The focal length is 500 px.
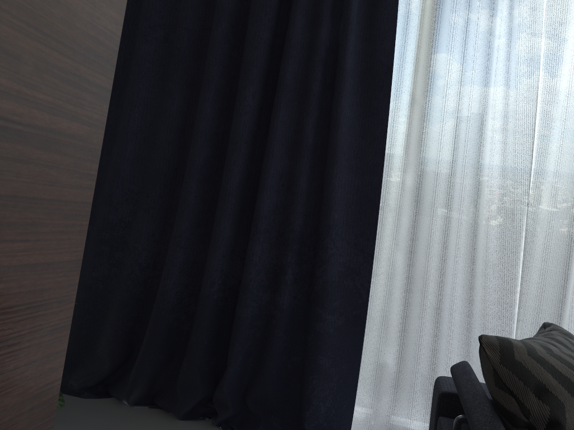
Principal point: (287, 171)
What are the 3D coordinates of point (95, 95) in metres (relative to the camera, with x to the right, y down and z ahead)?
(-0.41, -0.16, 1.06)

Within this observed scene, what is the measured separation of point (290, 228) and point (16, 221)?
1390 millimetres

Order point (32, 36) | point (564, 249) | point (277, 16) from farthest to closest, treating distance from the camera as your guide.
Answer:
point (277, 16)
point (564, 249)
point (32, 36)

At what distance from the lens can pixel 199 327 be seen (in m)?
2.17

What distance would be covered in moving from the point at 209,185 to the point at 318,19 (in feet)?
3.00

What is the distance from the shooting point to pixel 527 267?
2.02 m

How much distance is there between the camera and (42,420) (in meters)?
1.02

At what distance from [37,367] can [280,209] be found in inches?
52.9

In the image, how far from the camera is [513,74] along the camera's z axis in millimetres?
2129

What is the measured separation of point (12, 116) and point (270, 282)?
1529 millimetres

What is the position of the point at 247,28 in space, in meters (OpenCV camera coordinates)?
(-0.18, -0.66, 2.32)

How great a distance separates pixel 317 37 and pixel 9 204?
1656 mm

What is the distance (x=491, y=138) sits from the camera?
2.14 m

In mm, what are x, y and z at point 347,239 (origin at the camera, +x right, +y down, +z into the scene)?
(263, 298, 2137)

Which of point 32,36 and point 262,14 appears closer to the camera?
point 32,36

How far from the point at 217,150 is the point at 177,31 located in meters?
0.61

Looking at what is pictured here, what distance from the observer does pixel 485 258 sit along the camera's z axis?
2086 mm

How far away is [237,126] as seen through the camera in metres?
2.24

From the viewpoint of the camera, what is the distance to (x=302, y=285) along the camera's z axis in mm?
2205

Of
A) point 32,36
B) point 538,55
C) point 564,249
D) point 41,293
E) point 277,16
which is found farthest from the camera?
point 277,16

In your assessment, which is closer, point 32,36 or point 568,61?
point 32,36

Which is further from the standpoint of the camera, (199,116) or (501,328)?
(199,116)

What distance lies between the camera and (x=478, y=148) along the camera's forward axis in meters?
2.08
